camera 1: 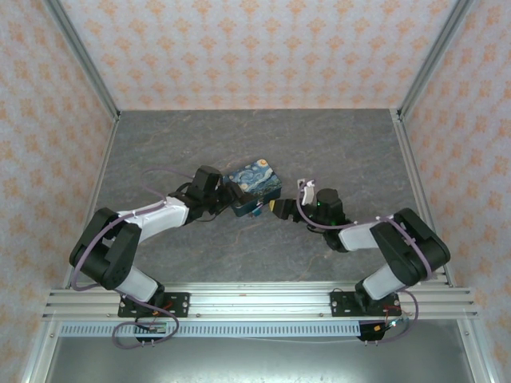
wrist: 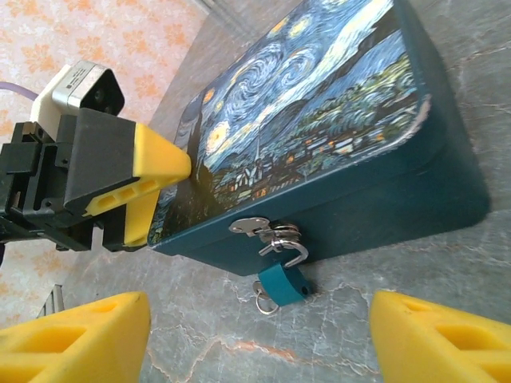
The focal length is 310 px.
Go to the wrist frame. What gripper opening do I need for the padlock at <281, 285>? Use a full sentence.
From the image, the width of the padlock at <281, 285> is estimated at 24 millimetres.

